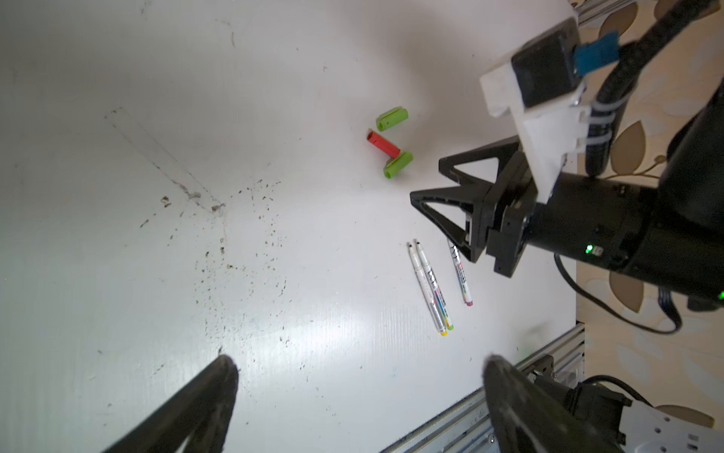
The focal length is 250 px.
Length of the straight line joining the surface at (560,234) and the surface at (147,107)? Measure in cm. 30.8 cm
distance the surface at (651,427) and the surface at (212,276)
Measure in cm. 54.3 cm
For my depth test, please say which of the surface at (560,234) and the surface at (651,427) is the farther object. the surface at (651,427)
I want to know how far the surface at (232,172) is from the camera. Measure in cm. 20.0 cm
